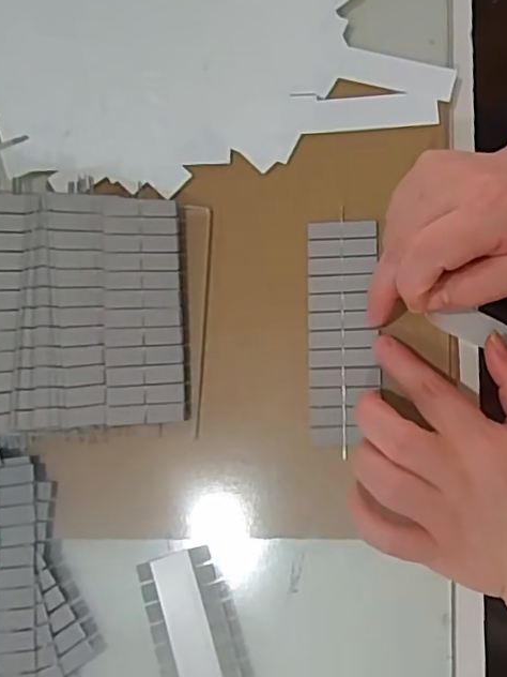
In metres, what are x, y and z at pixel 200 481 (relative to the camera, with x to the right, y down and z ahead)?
(-0.026, 0.078, 0.356)

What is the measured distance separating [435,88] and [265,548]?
28.1 centimetres

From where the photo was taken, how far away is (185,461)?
1.179 ft

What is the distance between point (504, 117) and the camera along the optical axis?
79.6 cm

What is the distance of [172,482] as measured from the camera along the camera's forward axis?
0.359 metres

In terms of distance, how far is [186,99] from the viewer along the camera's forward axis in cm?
39.6

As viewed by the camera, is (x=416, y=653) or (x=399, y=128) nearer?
(x=416, y=653)

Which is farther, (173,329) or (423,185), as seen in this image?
(173,329)

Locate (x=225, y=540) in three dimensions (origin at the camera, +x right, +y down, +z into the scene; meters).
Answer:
(-0.013, 0.109, 0.348)

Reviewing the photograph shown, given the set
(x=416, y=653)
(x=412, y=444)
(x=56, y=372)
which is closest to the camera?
(x=412, y=444)

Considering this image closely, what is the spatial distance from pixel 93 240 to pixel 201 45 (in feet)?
0.450

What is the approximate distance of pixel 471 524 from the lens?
0.290 m

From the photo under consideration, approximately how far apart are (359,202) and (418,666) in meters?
0.253

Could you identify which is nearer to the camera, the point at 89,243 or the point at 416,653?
the point at 416,653

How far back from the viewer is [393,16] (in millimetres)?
387

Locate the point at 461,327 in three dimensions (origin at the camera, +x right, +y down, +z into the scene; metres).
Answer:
(0.114, -0.006, 0.333)

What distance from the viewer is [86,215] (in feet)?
1.226

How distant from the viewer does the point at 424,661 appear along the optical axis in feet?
1.037

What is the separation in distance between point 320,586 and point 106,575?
116 millimetres

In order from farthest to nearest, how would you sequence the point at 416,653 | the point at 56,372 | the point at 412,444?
1. the point at 56,372
2. the point at 416,653
3. the point at 412,444

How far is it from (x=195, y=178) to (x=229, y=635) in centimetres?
25.6

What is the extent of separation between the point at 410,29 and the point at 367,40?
2.8 centimetres

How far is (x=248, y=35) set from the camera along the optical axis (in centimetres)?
39.6
